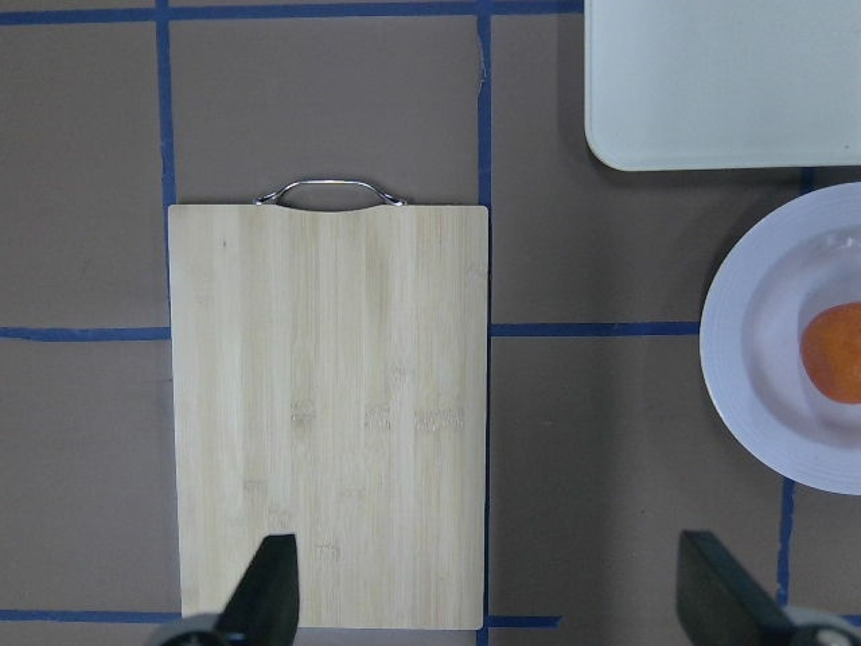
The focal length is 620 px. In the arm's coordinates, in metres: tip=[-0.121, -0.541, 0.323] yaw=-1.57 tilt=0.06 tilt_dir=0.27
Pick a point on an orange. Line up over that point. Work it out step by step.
Orange: pixel (832, 335)
Where the gripper would land: (460, 376)
Offset right in the image ≈ 0.259 m
Offset up in the image ≈ 0.029 m
Image right, in the arm's axes = (cos(yaw), sin(yaw)) = (cos(-1.57), sin(-1.57)) = (0.001, -1.000)
Image up, in the arm's axes = (-sin(yaw), cos(yaw)) = (1.000, 0.001)
Move = offset right × image right + offset up × image up = 0.259 × (0.001, -1.000) + 0.029 × (1.000, 0.001) = (0.029, -0.259) m
New position = tip + move = (-0.121, -0.541) + (0.029, -0.259) = (-0.092, -0.800) m
Length of the move = √(0.029² + (-0.259)²) = 0.261 m
Lined up to begin with (within 0.02 m)? 0.261 ≥ 0.02, so no
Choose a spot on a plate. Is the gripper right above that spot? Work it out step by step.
Plate: pixel (794, 268)
Where the gripper would land: (460, 376)
Offset right in the image ≈ 0.246 m
Offset up in the image ≈ 0.077 m
Image right, in the arm's axes = (cos(yaw), sin(yaw)) = (cos(-1.57), sin(-1.57)) = (0.001, -1.000)
Image up, in the arm's axes = (-sin(yaw), cos(yaw)) = (1.000, 0.001)
Move = offset right × image right + offset up × image up = 0.246 × (0.001, -1.000) + 0.077 × (1.000, 0.001) = (0.077, -0.246) m
New position = tip + move = (-0.121, -0.541) + (0.077, -0.246) = (-0.044, -0.787) m
Length of the move = √(0.077² + (-0.246)²) = 0.258 m
Lined up (within 0.02 m)? 0.258 ≥ 0.02, so no
